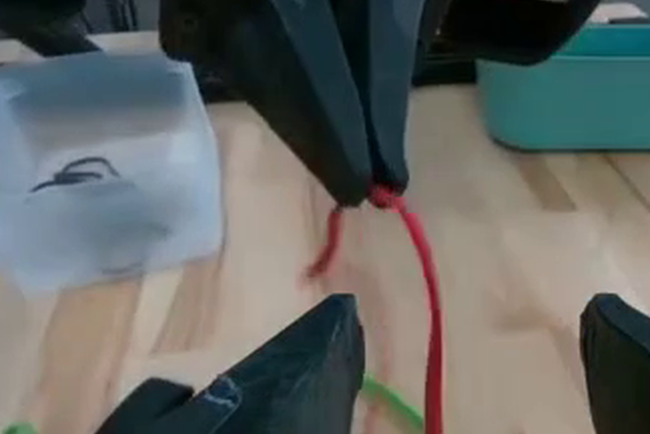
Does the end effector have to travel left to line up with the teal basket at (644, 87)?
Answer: Nope
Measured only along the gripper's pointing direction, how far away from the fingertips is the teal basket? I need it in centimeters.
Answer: 34.2 centimeters
